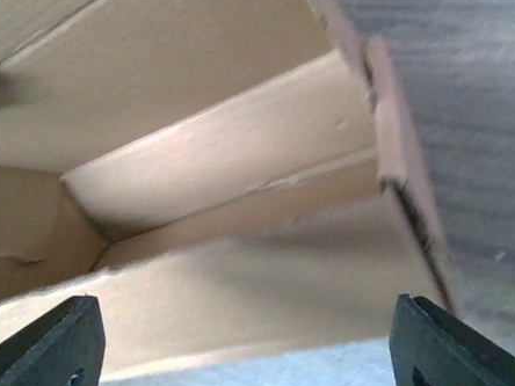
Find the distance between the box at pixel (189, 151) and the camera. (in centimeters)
20.8 cm
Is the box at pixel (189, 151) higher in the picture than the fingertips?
yes
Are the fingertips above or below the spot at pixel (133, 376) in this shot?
above
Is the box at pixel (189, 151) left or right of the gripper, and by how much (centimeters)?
left by 2.6 cm
